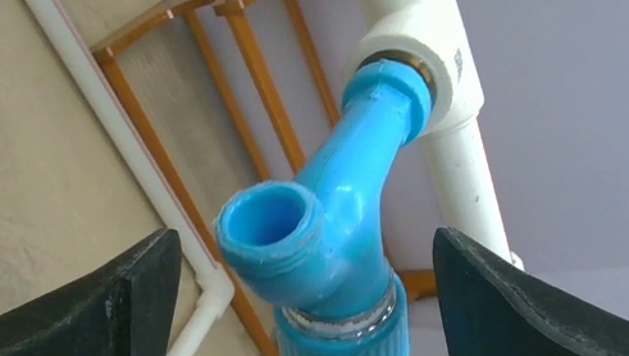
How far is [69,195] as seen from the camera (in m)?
0.509

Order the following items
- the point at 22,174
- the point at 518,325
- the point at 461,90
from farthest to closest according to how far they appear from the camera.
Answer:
the point at 22,174 > the point at 461,90 > the point at 518,325

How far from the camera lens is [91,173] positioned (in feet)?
1.751

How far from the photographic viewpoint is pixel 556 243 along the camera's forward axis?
0.727 m

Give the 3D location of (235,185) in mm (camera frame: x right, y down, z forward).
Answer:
(-106, 9, 743)

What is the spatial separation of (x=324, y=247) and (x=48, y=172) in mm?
452

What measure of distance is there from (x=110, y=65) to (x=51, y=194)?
13.7cm

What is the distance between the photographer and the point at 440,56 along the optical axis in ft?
0.562

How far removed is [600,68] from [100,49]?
0.508 meters

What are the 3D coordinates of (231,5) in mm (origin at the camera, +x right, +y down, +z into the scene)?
(-76, -157, 505)

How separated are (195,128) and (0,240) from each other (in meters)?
0.286

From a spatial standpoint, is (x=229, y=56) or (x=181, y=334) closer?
(x=181, y=334)

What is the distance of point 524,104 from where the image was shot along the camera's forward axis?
629 millimetres

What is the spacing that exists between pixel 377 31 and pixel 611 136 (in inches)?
21.42

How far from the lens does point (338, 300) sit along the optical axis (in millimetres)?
127

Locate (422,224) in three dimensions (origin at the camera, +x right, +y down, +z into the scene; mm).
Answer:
(149, 65, 771)

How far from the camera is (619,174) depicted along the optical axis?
644mm

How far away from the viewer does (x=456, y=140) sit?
0.212 metres

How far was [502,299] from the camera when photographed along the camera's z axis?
0.312 feet

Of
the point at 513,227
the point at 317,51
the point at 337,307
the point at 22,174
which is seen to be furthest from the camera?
the point at 513,227

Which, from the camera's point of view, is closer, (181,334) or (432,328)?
(181,334)

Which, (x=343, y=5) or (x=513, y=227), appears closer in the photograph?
(x=343, y=5)
